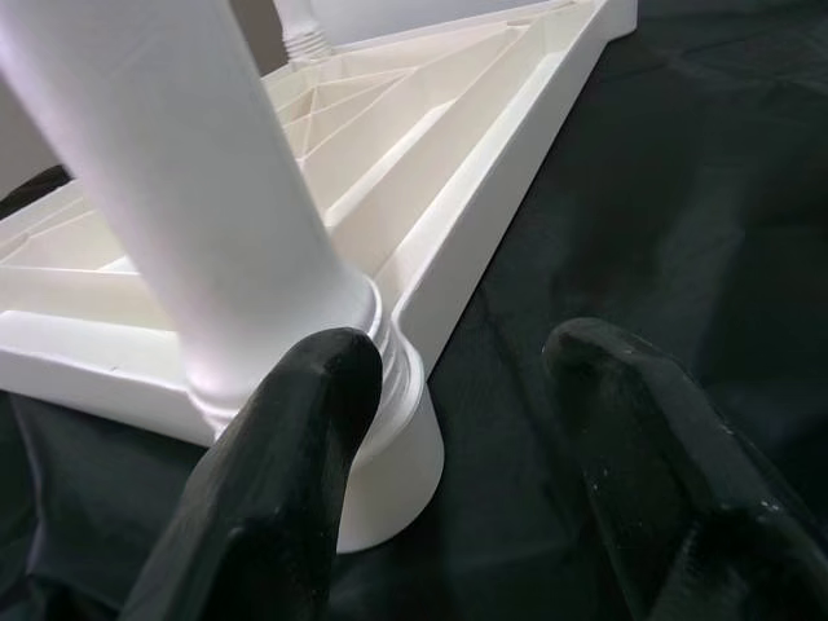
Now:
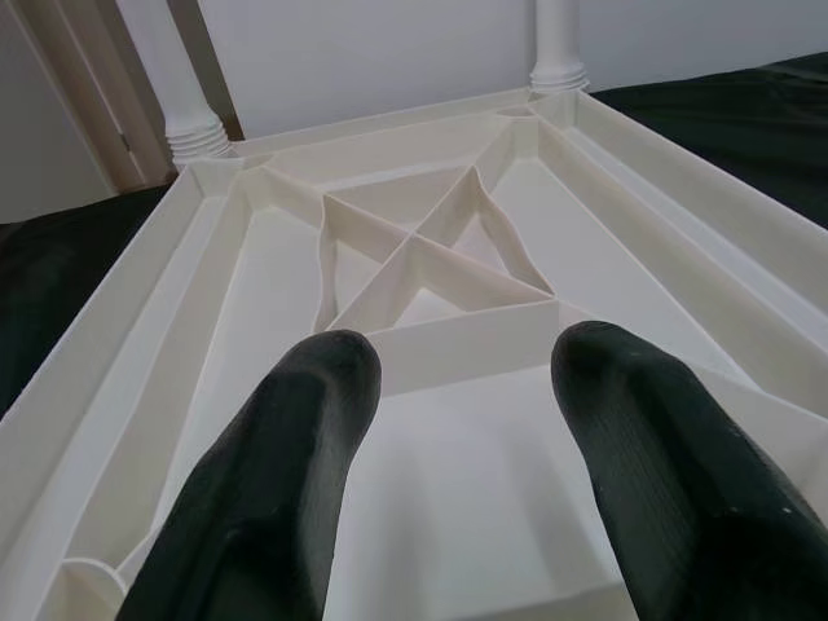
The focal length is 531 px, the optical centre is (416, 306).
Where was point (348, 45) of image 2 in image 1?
out of view
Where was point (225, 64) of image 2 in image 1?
out of view
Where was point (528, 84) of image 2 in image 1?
out of view
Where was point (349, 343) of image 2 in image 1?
on the gripper
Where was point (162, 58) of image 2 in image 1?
out of view
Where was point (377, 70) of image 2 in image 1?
out of view
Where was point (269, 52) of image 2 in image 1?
out of view
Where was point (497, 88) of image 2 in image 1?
out of view
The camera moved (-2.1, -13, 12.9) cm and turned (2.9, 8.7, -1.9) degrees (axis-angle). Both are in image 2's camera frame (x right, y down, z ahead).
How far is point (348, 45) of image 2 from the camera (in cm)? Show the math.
Same point in image 1: out of view, so can't triangulate
Estimated depth ≈ 42.3 cm
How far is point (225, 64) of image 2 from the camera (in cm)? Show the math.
Same point in image 1: out of view, so can't triangulate
Estimated depth ≈ 42.0 cm
